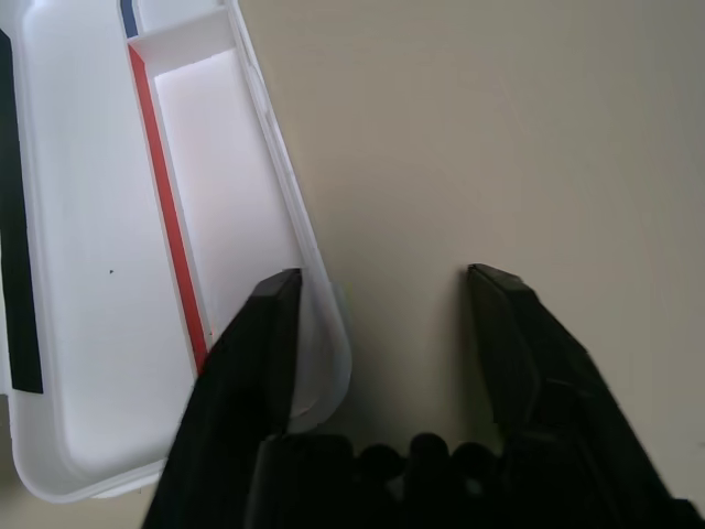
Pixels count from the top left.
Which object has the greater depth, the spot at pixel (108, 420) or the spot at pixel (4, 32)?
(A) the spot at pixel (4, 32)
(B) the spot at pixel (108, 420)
(A)
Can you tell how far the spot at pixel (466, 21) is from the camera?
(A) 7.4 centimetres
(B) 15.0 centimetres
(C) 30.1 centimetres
(B)
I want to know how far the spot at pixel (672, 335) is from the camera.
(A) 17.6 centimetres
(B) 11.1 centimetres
(B)
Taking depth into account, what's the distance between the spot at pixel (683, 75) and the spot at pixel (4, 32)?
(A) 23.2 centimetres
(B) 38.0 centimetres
(A)
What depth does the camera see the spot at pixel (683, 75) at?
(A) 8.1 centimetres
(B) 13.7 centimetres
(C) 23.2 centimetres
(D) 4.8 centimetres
(B)
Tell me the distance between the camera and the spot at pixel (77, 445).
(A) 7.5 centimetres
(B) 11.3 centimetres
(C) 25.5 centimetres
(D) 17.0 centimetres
(B)
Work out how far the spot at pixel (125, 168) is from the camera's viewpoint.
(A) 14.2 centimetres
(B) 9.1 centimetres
(A)
